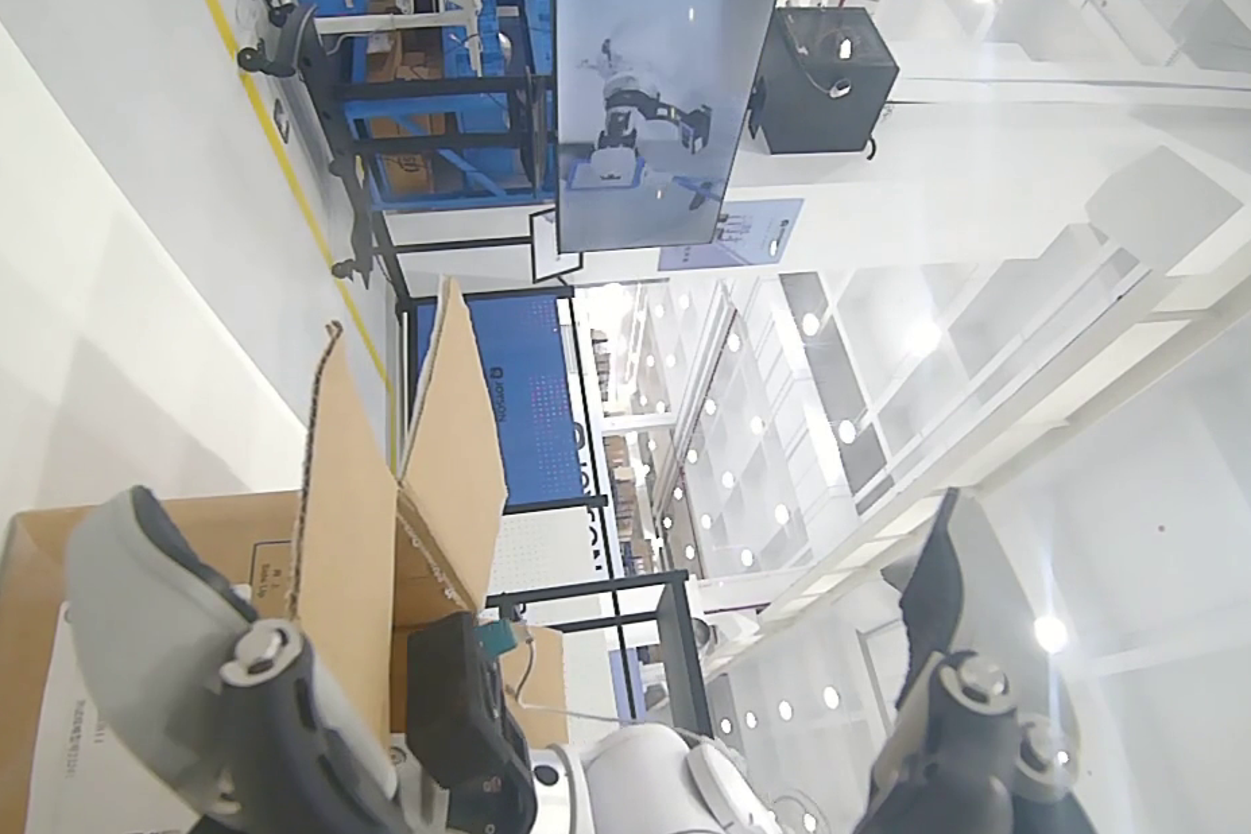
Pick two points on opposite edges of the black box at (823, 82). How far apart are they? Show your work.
Physical size ≈ 76.6 cm
Edges: (823, 7), (823, 152)
Size in pixels = 152 - 7 = 145 px
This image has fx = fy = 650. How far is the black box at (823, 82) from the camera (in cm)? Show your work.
Distance from the camera = focal length * physical size / size in pixels = 650 * 76.6 / 145 = 343.4 cm
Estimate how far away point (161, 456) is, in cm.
37.3
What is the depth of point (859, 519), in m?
5.567
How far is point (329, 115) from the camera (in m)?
2.506
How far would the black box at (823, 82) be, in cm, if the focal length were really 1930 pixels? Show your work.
Distance from the camera = focal length * physical size / size in pixels = 1930 * 76.6 / 145 = 1019.6 cm
